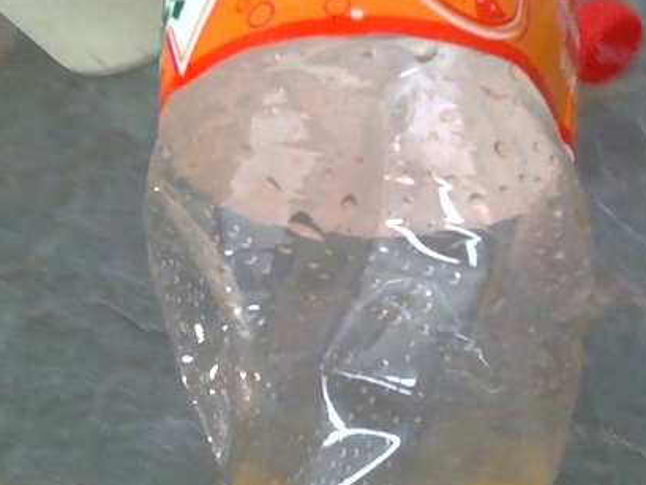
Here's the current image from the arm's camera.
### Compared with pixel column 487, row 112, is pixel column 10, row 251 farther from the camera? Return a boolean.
true

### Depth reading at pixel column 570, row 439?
Its depth is about 18.6 cm.

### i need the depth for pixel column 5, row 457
29.7 cm, roughly.

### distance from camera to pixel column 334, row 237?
Estimated at 7.2 cm.

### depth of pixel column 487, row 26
Around 8.0 cm.

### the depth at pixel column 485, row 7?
Its depth is about 8.0 cm.

